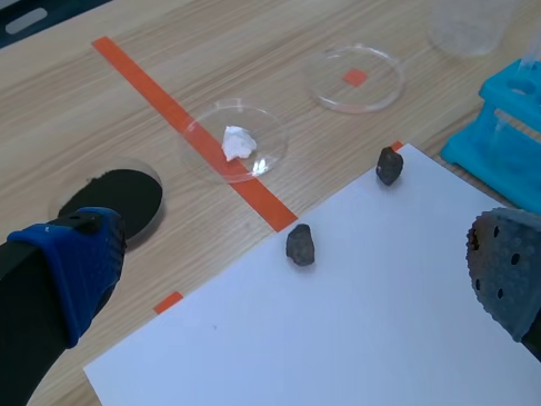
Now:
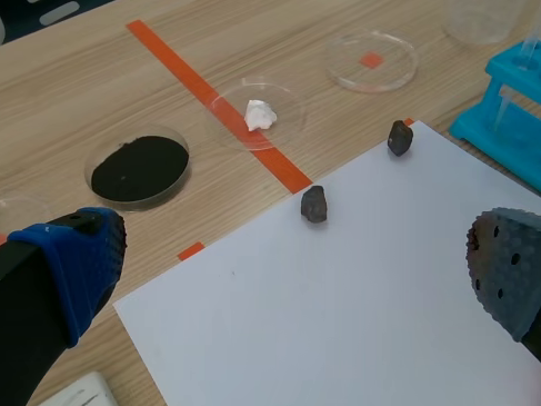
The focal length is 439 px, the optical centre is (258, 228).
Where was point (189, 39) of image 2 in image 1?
[160, 57]
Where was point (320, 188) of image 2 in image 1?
[306, 227]
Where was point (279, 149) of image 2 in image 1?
[260, 181]
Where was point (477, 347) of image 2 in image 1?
[482, 404]
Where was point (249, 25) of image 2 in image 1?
[224, 39]
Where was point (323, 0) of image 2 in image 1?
[302, 10]
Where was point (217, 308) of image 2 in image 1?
[198, 369]
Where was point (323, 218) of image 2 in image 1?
[311, 261]
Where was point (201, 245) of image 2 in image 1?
[179, 295]
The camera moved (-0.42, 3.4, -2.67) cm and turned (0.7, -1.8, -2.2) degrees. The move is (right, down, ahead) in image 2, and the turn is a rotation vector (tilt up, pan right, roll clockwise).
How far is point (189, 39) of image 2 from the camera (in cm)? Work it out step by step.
Same point in image 1: (160, 57)
Lens distortion: small
Corrected for the turn = (160, 57) rotated by (-0.7, 1.8, 2.2) degrees = (181, 61)
Shift in y = 61 - 39 = 22 px
Pixels from centre = 61 - 228 = -167 px
Depth = (focal length * move down - pixels from centre * move ahead) / shift = (439 * 3.4 - (-167) * (-2.67)) / 22 = (1492.6 - 445.89) / 22 = 1046.71 / 22 = 47.6 cm
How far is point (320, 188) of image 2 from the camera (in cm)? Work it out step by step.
Same point in image 1: (306, 227)
Lens distortion: small
Corrected for the turn = (306, 227) rotated by (-0.7, 1.8, 2.2) degrees = (320, 234)
Shift in y = 234 - 188 = 46 px
Pixels from centre = 234 - 228 = 6 px
Depth = (focal length * move down - pixels from centre * move ahead) / shift = (439 * 3.4 - 6 * (-2.67)) / 46 = (1492.6 - (-16.02)) / 46 = 1508.62 / 46 = 32.8 cm
